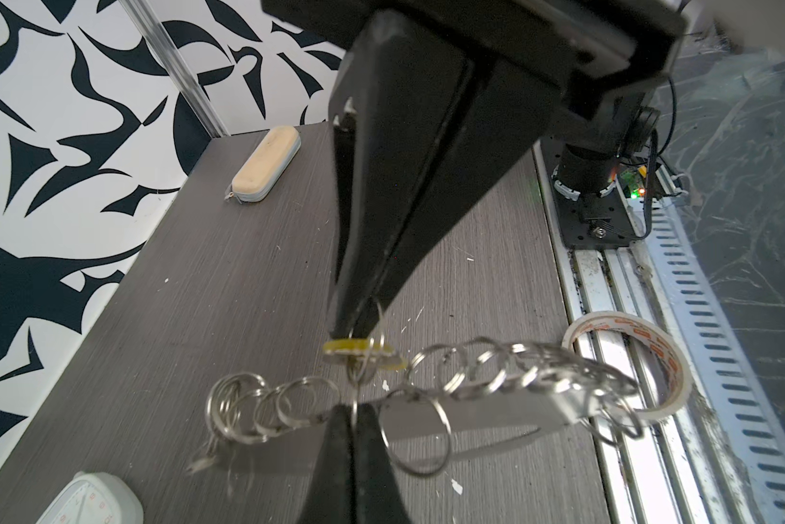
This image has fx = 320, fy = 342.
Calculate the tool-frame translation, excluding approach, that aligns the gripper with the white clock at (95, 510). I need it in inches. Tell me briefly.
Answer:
Shift 10.4 in left and 11.6 in down.
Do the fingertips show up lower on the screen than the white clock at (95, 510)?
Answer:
No.
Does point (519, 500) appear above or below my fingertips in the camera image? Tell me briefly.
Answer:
Point (519, 500) appears below the fingertips in the camera image.
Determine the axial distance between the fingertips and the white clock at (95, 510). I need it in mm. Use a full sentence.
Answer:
The approach depth from the fingertips to the white clock at (95, 510) is about 123 mm.
